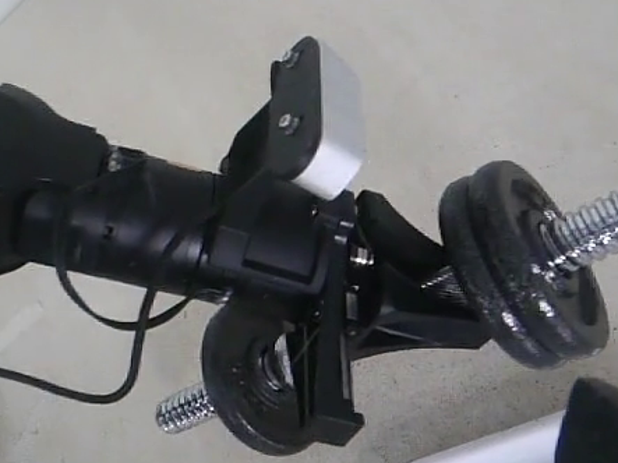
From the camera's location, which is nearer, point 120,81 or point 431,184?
point 431,184

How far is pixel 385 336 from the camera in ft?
0.92

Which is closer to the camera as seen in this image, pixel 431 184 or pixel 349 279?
pixel 349 279

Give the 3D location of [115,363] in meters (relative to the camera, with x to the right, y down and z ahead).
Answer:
(-0.148, 0.101, 0.519)

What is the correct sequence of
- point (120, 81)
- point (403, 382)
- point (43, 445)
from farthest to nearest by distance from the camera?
point (120, 81), point (43, 445), point (403, 382)

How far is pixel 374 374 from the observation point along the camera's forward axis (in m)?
0.42

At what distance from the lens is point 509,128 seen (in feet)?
1.47

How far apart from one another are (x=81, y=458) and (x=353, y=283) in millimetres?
319

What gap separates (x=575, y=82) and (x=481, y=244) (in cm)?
23.6

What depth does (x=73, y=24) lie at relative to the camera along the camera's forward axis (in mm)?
732

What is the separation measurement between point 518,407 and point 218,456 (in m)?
0.19

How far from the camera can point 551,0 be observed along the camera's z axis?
473mm

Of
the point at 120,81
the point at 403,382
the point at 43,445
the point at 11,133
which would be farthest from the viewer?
the point at 120,81

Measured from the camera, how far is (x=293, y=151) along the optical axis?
0.23 m

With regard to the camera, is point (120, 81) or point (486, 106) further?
point (120, 81)

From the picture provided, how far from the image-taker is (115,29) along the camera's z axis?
69.1 centimetres

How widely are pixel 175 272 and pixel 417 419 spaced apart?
199 millimetres

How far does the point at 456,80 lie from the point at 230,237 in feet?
0.93

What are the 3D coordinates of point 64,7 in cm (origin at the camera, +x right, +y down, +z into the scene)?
(-26.9, -24.6, 75.4)

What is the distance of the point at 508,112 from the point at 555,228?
21.5cm

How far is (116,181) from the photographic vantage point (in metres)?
0.26

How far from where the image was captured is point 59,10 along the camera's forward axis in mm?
756

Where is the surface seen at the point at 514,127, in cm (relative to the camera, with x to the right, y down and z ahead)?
(13.0, -6.6, 44.7)
